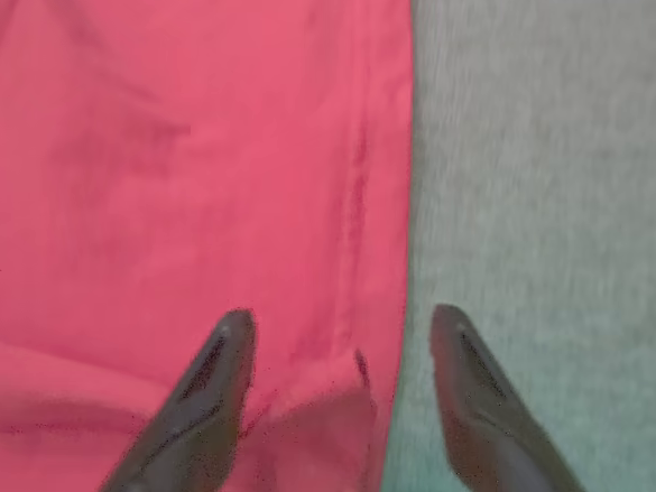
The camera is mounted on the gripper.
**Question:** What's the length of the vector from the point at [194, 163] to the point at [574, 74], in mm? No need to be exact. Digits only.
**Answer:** 106

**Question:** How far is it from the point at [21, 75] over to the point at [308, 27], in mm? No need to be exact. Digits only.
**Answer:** 85

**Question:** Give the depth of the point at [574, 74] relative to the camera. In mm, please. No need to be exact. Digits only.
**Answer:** 153

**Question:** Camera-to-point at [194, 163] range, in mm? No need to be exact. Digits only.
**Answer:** 149

